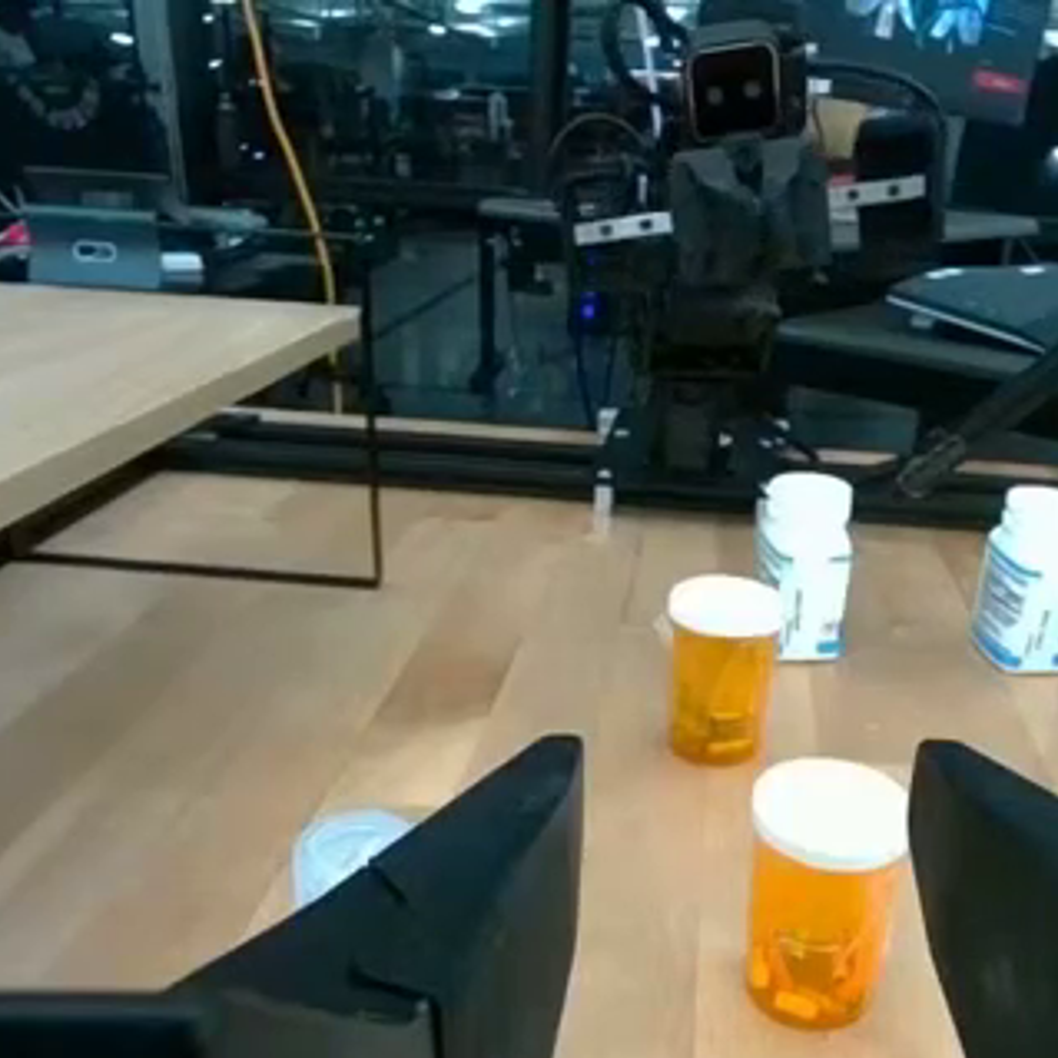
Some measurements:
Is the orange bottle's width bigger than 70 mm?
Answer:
no
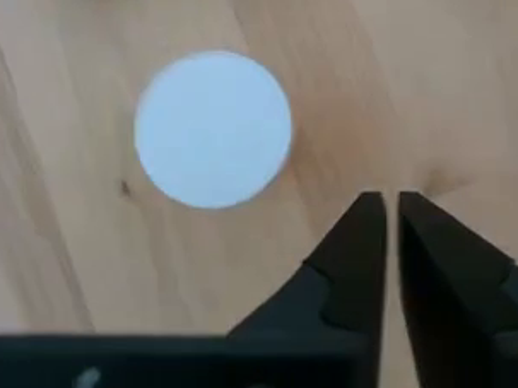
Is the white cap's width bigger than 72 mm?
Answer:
no
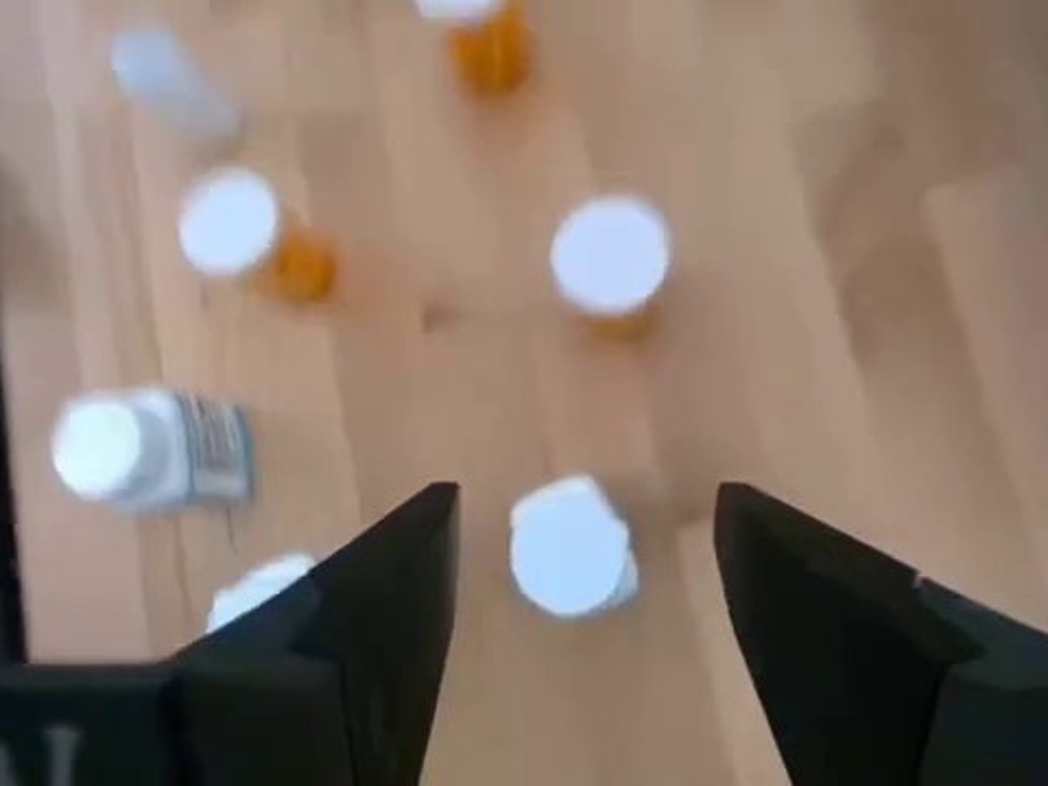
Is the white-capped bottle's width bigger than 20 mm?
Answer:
yes
